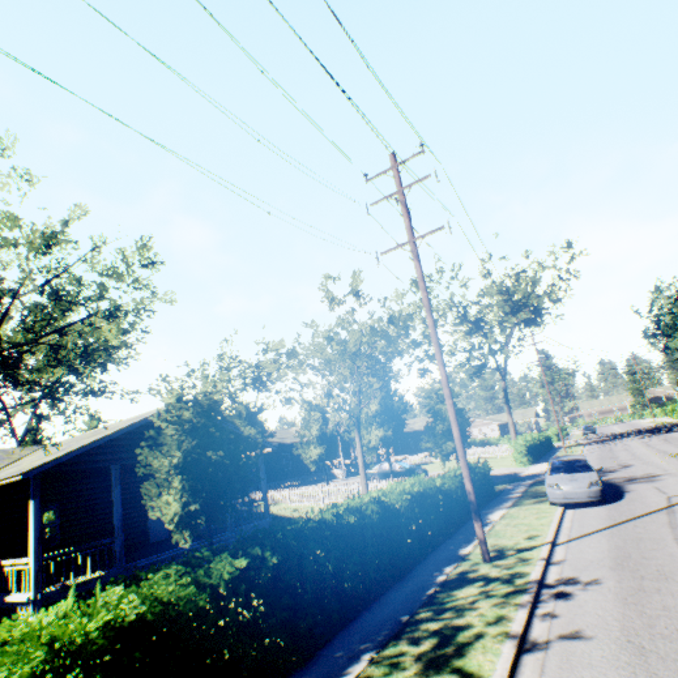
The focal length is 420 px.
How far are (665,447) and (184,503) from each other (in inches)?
1240

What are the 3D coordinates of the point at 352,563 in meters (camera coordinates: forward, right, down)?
(8.86, 0.29, 4.95)

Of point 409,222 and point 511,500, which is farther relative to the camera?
point 511,500

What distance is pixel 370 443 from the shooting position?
26.1 metres

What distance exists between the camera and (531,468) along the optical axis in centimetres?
3087

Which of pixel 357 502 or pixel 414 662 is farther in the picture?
pixel 357 502

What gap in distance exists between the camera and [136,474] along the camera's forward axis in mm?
20673

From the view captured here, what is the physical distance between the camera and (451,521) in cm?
1451

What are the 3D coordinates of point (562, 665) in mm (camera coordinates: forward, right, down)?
(5279, 3020, 4434)

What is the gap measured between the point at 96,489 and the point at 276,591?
15792mm

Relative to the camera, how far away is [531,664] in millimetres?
5462

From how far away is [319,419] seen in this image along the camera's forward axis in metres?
28.9

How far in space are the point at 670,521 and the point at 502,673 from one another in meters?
8.72

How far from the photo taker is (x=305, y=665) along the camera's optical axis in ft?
21.4

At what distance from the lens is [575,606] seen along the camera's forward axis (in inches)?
272

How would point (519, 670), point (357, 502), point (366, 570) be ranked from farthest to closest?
point (357, 502)
point (366, 570)
point (519, 670)

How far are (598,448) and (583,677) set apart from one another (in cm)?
3839

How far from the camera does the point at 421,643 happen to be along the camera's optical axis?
6.45 meters

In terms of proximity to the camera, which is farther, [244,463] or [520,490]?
[520,490]

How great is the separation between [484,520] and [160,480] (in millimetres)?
11270

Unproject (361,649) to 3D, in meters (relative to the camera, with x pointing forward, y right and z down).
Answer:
(6.66, 0.37, 5.21)

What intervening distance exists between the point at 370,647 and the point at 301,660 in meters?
1.15

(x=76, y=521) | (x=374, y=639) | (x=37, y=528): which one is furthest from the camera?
(x=76, y=521)
